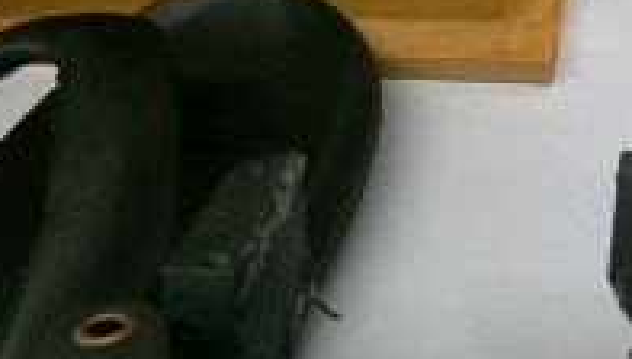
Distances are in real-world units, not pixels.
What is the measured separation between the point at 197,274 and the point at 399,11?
19.1 centimetres

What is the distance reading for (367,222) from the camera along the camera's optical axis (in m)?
0.192

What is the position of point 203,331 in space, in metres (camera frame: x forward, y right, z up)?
(0.074, -0.011, -0.016)

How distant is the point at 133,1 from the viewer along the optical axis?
299 millimetres

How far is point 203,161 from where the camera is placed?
19.6 centimetres

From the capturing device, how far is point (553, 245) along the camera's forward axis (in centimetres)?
17.1

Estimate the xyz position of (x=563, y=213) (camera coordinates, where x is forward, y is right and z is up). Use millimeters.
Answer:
(176, 64, -9)

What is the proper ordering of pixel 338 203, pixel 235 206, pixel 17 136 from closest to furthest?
pixel 235 206 → pixel 338 203 → pixel 17 136

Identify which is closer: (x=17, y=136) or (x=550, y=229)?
(x=550, y=229)

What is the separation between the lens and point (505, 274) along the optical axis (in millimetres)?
170

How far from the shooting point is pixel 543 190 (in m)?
0.183

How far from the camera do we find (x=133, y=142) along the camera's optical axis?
148 mm

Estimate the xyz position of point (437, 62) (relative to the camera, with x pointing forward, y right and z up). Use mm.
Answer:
(220, 39, 37)

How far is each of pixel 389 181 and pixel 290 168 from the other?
104mm

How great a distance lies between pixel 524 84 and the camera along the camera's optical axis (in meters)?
0.213

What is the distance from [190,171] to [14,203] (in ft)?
0.148

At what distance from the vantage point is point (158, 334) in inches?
2.73

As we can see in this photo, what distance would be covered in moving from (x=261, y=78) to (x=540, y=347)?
0.113m

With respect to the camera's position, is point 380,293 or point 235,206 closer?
point 235,206

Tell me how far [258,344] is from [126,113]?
0.087 metres

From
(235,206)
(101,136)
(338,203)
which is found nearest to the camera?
(235,206)

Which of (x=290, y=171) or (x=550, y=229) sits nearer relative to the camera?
(x=290, y=171)

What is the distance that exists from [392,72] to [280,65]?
0.127ft
